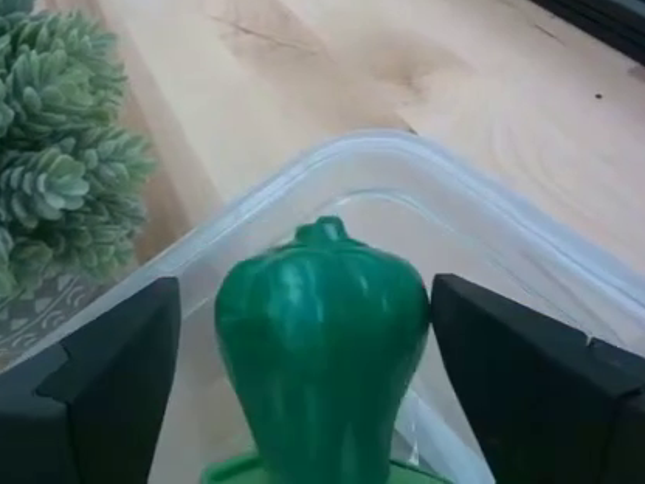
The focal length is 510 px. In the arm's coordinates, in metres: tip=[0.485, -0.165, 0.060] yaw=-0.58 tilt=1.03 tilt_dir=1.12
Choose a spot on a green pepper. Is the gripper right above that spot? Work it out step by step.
Green pepper: pixel (321, 324)
Spot straight below the gripper: (307, 293)
Error right in the picture ≈ 0.003 m
Error up in the picture ≈ -0.012 m
Picture right, in the arm's axes = (cos(yaw), sin(yaw)) = (cos(-0.58), sin(-0.58)) = (0.836, -0.548)
Picture up, in the arm's axes = (-sin(yaw), cos(yaw)) = (0.548, 0.836)
Move = error right × picture right + error up × picture up = 0.003 × (0.836, -0.548) + (-0.012) × (0.548, 0.836) = (-0.004, -0.012) m
Goal = tip + move = (0.485, -0.165) + (-0.004, -0.012) = (0.481, -0.177) m
Distance to move = √((-0.004)² + (-0.012)²) = 0.013 m
Lined up (within 0.02 m)? 0.013 < 0.02, so yes
